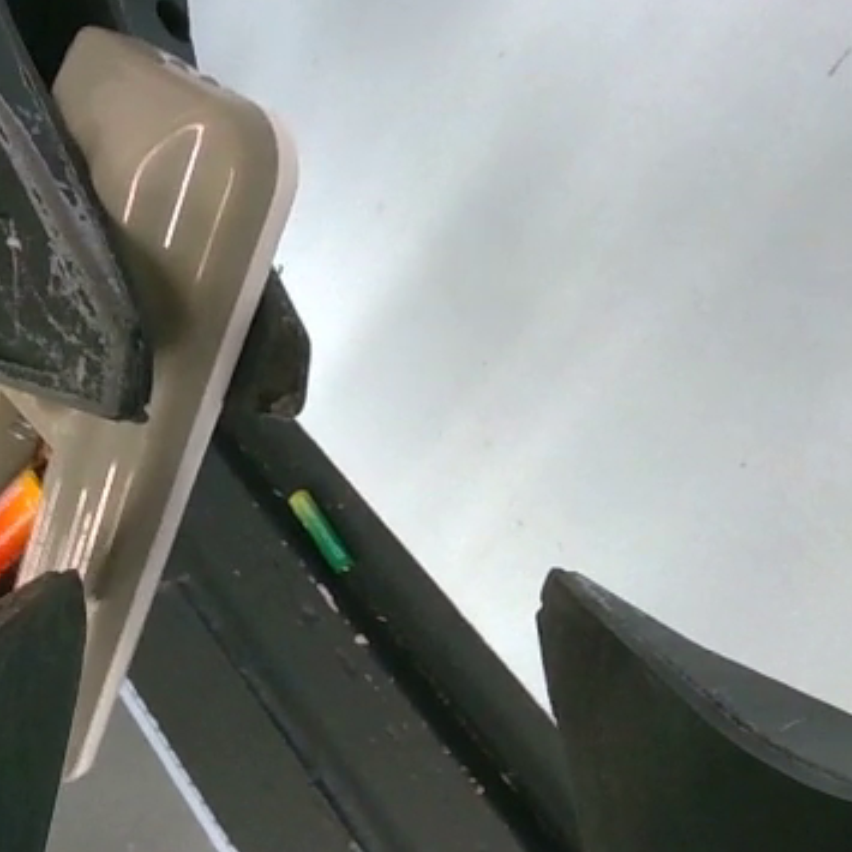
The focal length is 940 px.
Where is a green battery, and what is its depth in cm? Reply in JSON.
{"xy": [303, 502], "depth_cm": 43.4}
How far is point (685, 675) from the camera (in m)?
0.098
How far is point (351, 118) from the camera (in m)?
0.427
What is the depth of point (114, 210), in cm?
13.1
